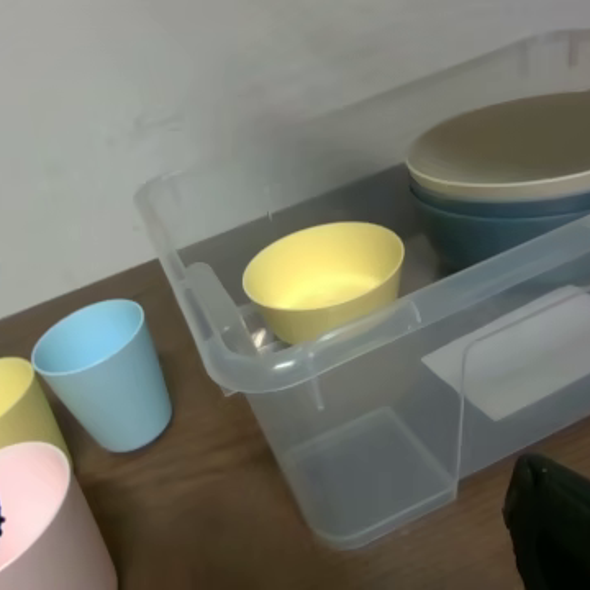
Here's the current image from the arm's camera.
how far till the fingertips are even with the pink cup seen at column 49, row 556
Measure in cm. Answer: Roughly 7.7cm
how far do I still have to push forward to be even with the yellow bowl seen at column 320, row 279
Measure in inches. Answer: Roughly 13.2in
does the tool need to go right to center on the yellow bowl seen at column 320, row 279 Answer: Yes
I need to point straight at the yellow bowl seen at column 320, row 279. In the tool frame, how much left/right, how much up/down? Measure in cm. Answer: Right 6.5cm, then down 11.1cm
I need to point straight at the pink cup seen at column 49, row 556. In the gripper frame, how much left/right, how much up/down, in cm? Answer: Left 7.8cm, then down 12.0cm
